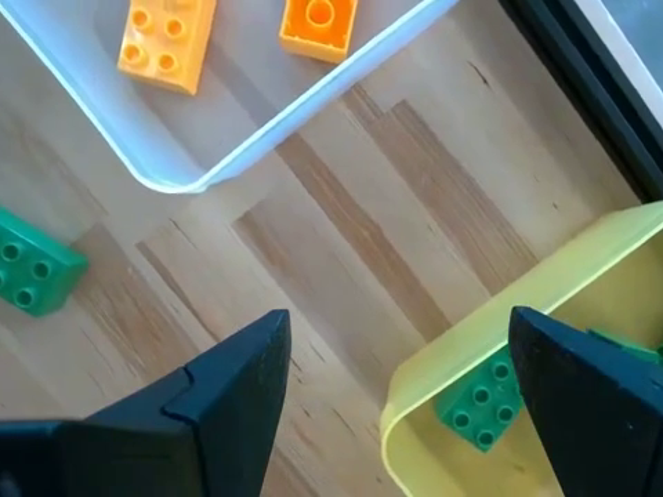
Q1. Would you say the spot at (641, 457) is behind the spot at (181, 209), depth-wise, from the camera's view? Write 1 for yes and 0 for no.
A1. 0

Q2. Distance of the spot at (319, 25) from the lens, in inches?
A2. 8.2

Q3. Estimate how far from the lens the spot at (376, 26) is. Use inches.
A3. 9.1

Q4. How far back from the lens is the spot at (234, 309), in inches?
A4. 9.7

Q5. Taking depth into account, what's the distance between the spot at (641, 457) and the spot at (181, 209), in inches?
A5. 8.9

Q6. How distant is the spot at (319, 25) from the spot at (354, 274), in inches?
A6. 4.9

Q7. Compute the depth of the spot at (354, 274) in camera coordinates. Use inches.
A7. 9.6

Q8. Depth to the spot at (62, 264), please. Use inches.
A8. 8.9

